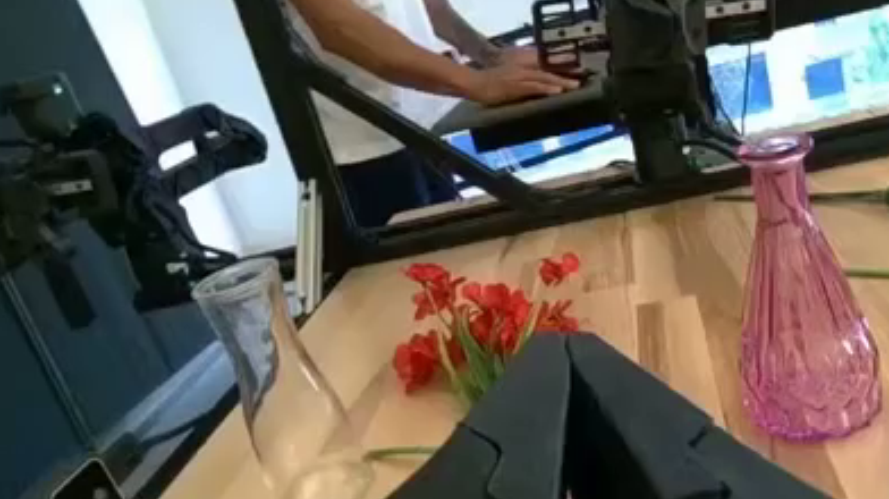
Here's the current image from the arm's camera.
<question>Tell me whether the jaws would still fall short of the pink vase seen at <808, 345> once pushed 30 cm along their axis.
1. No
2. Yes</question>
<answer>1</answer>
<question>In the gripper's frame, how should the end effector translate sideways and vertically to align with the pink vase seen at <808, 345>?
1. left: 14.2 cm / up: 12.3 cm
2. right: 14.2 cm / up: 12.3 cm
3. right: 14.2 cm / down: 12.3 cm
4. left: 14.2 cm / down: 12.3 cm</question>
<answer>3</answer>
